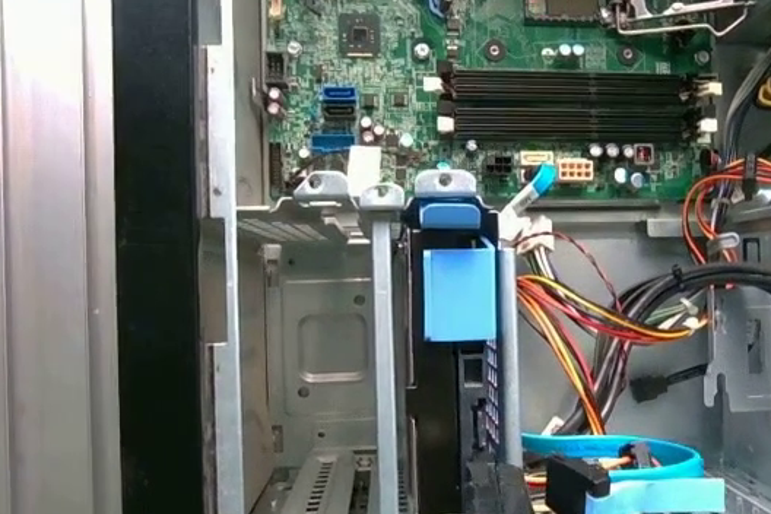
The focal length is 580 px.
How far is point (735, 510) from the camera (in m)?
0.256
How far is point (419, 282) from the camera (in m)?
0.165
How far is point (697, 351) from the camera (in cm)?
32.9
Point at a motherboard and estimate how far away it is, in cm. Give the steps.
Location: (440, 40)
Edges: (265, 55), (710, 55)
Apparent size = 710 - 265 = 445 px
True size ≈ 23.9 cm
Distance from the camera = focal length · true size / apparent size = 580 · 23.9 / 445 = 31.2 cm
